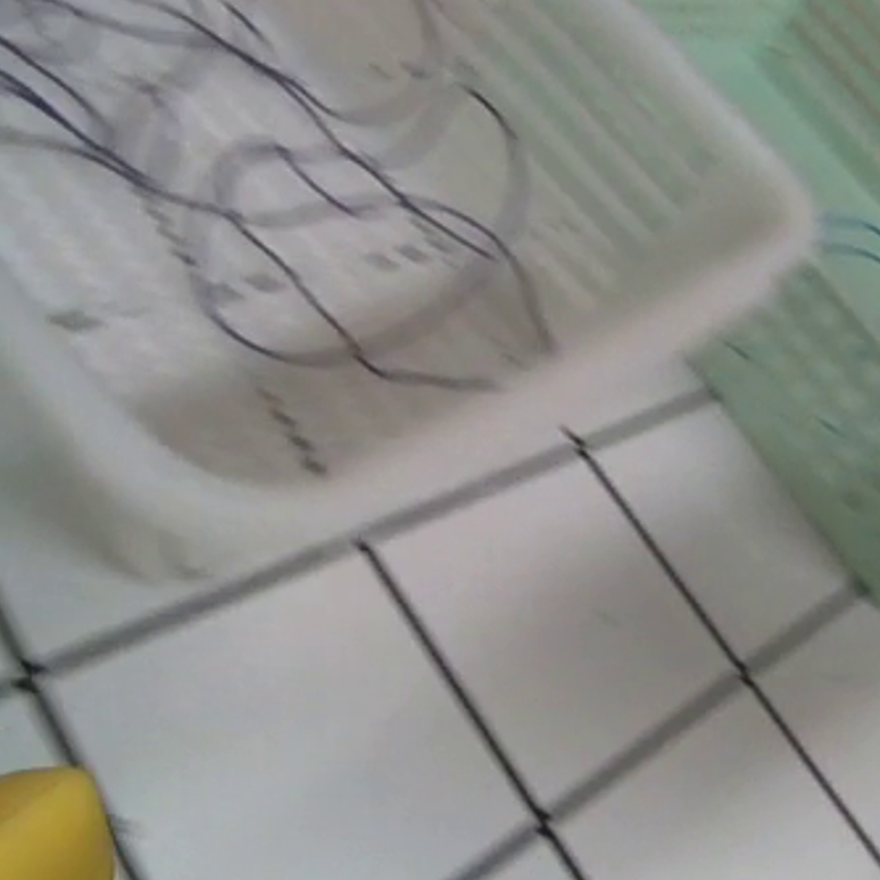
Do I correct left or right to get aligned with the white basket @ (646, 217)? Right
How far off is the white basket from whoever took this picture? 38.0 cm
